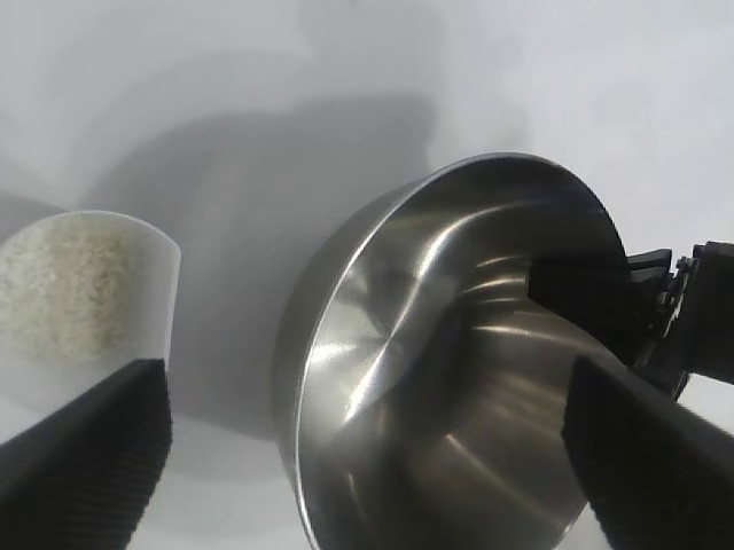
camera range to the spot at (x=680, y=414): 94 mm
measured depth of the spot at (x=73, y=142): 266 mm
more remote of the spot at (x=23, y=267) and the spot at (x=548, y=84): The spot at (x=548, y=84)
farther one between the spot at (x=246, y=220) and the spot at (x=631, y=61): The spot at (x=631, y=61)
range to the spot at (x=496, y=386): 342 mm
